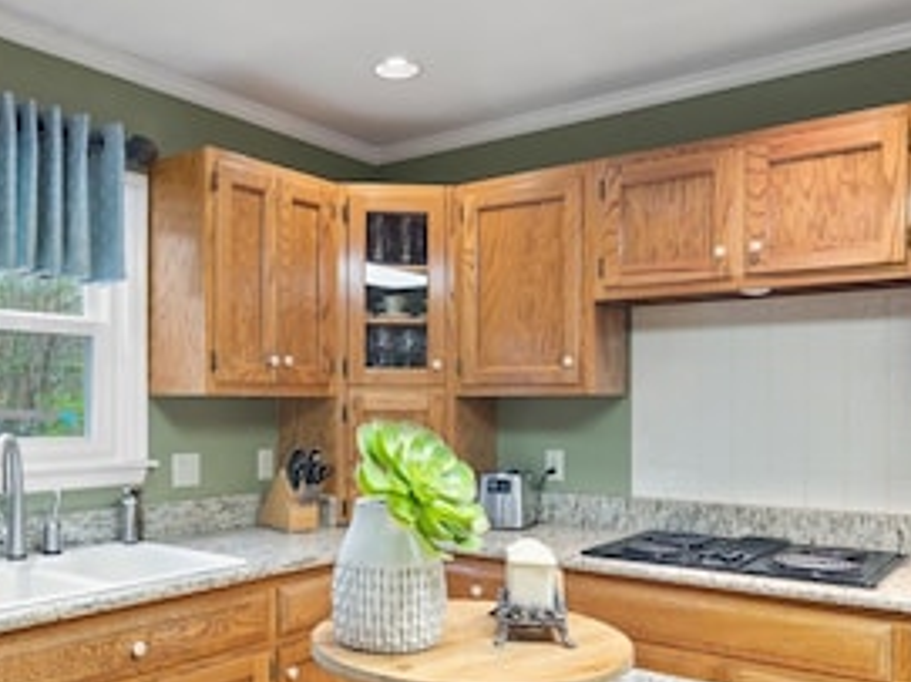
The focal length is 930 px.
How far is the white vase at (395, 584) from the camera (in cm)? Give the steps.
Edges: (374, 498), (374, 654)
Actual size ≈ 18.3 cm
Size in the image = 654 - 498 = 156 px
Depth = focal length × actual size / size in the image = 930 × 18.3 / 156 = 109.1 cm
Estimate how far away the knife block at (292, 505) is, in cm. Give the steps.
Edges: (281, 469), (281, 532)
Actual size ≈ 22.6 cm
Size in the image = 532 - 469 = 63 px
Depth = focal length × actual size / size in the image = 930 × 22.6 / 63 = 333.6 cm
